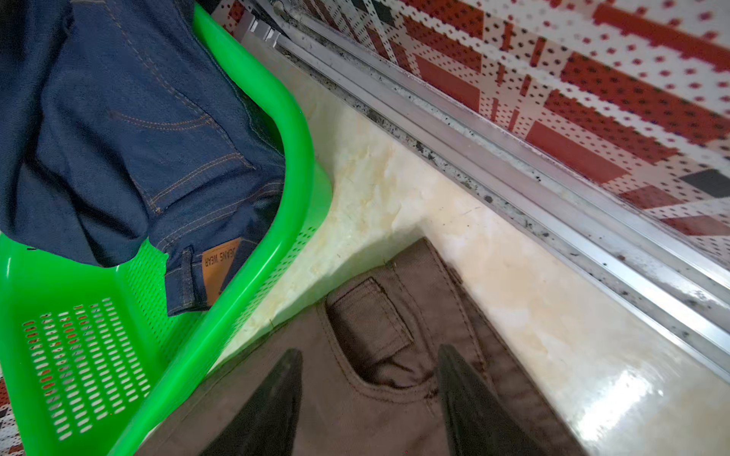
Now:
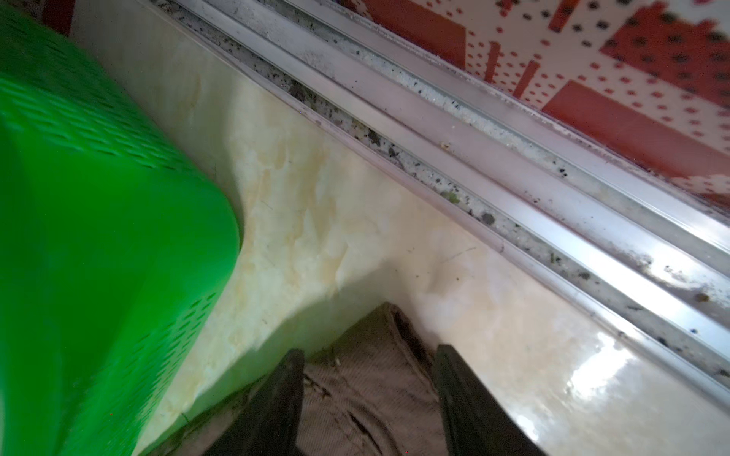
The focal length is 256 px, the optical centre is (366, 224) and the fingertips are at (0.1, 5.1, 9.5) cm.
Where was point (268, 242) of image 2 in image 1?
[348, 204]
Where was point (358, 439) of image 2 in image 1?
[399, 325]
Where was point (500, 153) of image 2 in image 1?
[499, 163]
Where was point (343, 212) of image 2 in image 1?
[400, 185]
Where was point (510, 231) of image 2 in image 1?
[502, 207]
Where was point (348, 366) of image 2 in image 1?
[401, 266]
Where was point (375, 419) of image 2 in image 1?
[412, 311]
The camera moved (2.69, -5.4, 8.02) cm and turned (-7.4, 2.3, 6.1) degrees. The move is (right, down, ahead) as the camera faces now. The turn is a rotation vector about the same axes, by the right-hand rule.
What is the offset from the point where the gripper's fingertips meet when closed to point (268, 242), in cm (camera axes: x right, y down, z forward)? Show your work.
Match in image 1: (348, 204)
Lens distortion: small
Corrected for the turn = (348, 204) rotated by (7.4, -2.3, -6.1) degrees = (333, 173)
Disparity in y = 173 - 242 = -69 px
Pixels from centre = 173 - 224 = -51 px
Depth = (focal length * move down - pixels from centre * move ahead) / disparity = (256 * (-5.4) - (-51) * 8.02) / (-69) = (-1382.4 - (-409.02)) / (-69) = -973.38 / (-69) = 14.1 cm
Right of the camera = (x - centre x) * depth / focal length = (268 - 366) * 14.1 / 256 = -5.4 cm
Down from the camera = (y - centre y) * depth / focal length = (242 - 224) * 14.1 / 256 = 1.0 cm
From the fingertips = (right, down, depth) - fingertips = (-5.4, 1.0, 14.1) - (0.1, 5.1, 9.5) = (-5.5, -4.1, 4.6) cm
Would closing now pinch that exact spot? no
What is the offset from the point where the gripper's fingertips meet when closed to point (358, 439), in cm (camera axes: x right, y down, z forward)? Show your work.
Match in image 1: (399, 325)
Lens distortion: small
Corrected for the turn = (399, 325) rotated by (7.4, -2.3, -6.1) degrees = (396, 285)
Disparity in y = 285 - 439 = -154 px
Pixels from centre = 285 - 224 = 61 px
Depth = (focal length * move down - pixels from centre * move ahead) / disparity = (256 * (-5.4) - 61 * 8.02) / (-154) = (-1382.4 - 489.22) / (-154) = -1871.62 / (-154) = 12.2 cm
Right of the camera ≈ -0.4 cm
Down from the camera ≈ 9.6 cm
From the fingertips = (right, down, depth) - fingertips = (-0.4, 9.6, 12.2) - (0.1, 5.1, 9.5) = (-0.5, 4.5, 2.7) cm
Would closing now pinch that exact spot? no
